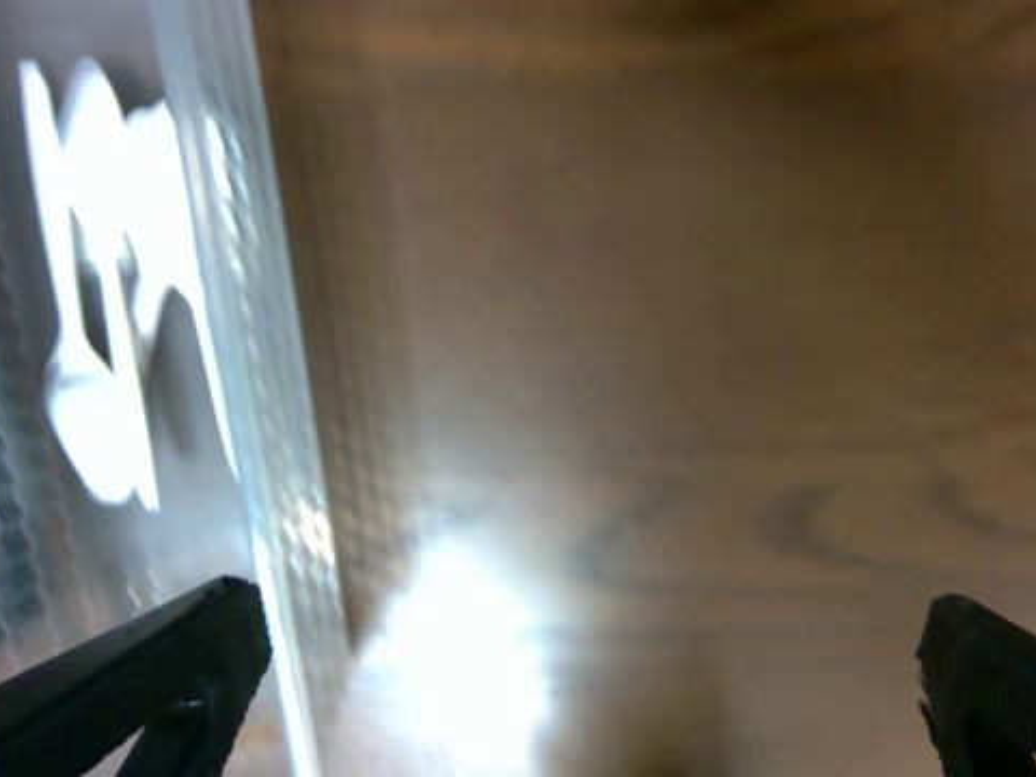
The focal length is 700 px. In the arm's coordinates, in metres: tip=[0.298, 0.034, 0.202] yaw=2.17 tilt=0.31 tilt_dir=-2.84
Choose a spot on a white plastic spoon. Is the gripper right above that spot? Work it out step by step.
White plastic spoon: at (83, 402)
Spot straight below the gripper: (543, 398)
Offset right in the image ~ -0.184 m
Offset up in the image ~ 0.000 m
Image right, in the arm's axes = (cos(yaw), sin(yaw)) = (cos(2.17), sin(2.17)) = (-0.564, 0.826)
Image up, in the arm's axes = (-sin(yaw), cos(yaw)) = (-0.826, -0.564)
Move = offset right * image right + offset up * image up = -0.184 * (-0.564, 0.826) + 0.000 * (-0.826, -0.564) = (0.104, -0.152) m
Goal = tip + move = (0.298, 0.034) + (0.104, -0.152) = (0.402, -0.118) m
Length of the move = sqrt(0.104**2 + (-0.152)**2) = 0.184 m
Lined up (within 0.02 m)? 0.184 >= 0.02, so no
